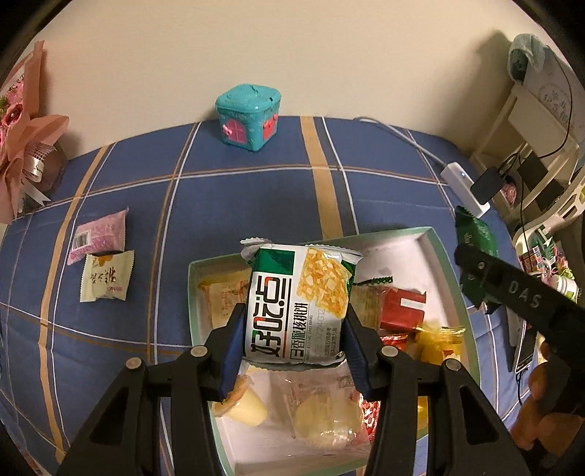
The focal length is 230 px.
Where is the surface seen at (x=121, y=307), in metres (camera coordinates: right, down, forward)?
(-0.198, 0.065, 0.201)

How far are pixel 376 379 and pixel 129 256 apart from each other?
279 millimetres

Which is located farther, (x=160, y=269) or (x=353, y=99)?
(x=353, y=99)

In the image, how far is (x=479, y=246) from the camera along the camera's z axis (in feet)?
0.415

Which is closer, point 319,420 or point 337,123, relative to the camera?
point 319,420

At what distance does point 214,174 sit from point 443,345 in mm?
349

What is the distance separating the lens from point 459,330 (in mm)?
192

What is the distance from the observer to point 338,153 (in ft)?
1.086

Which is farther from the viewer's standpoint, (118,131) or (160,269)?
(118,131)

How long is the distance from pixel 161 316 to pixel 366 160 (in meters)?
0.364

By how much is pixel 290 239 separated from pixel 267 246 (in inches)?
5.75

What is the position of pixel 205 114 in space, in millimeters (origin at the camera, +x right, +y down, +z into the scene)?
(-163, -259, 345)

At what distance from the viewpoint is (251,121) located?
26.6 cm

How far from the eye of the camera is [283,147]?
329 mm

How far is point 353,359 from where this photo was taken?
0.276 ft

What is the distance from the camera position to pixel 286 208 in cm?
27.4

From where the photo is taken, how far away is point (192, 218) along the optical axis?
0.845 ft

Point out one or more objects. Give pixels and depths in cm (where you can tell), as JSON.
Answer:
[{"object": "cream packet", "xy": [106, 278], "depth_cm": 19.6}, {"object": "pale green box", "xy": [453, 278], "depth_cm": 22.3}, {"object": "pink bouquet", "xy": [22, 147]}, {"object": "pink packet", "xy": [99, 238], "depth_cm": 20.3}, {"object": "teal toy house box", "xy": [249, 121], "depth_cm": 26.7}, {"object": "green-and-white cracker packet", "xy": [298, 304], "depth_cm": 10.6}]
